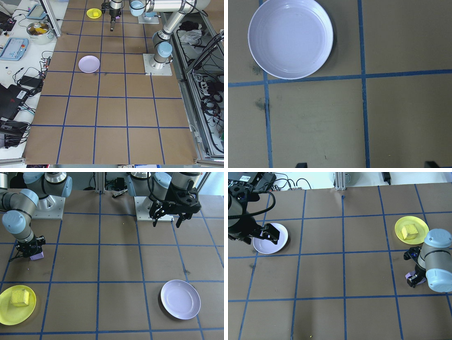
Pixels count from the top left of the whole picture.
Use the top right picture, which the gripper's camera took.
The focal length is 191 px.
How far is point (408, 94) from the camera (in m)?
0.466
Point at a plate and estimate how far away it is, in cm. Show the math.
Position in the image: (290, 37)
Opposite edges: (248, 38), (333, 38)
Size in pixels = 333 - 248 = 85 px
Physical size ≈ 19.9 cm
Distance = focal length · physical size / size in pixels = 191 · 19.9 / 85 = 44.7 cm
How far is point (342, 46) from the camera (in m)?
0.466
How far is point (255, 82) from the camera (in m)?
0.471
